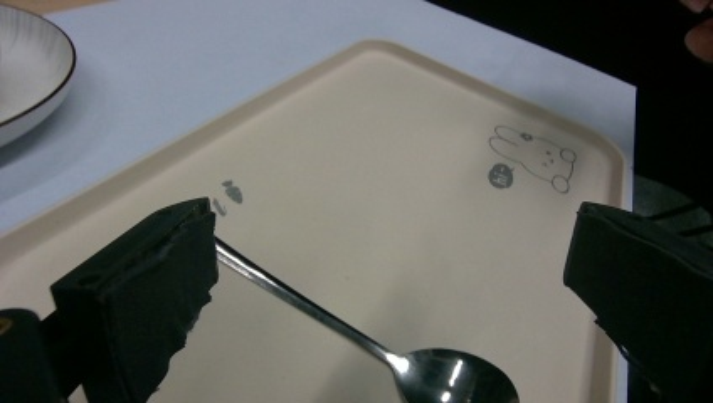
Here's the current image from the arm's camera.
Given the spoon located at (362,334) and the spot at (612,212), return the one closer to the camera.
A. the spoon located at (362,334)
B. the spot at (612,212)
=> B
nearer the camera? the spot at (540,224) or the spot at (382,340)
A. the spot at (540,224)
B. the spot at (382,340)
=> B
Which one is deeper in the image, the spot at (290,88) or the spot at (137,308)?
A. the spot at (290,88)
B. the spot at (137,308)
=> A
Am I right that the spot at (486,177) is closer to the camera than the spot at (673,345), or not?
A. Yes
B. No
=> B
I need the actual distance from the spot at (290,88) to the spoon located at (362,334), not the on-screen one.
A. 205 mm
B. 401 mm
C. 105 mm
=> A
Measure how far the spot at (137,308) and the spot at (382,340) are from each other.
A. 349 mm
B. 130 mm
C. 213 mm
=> B
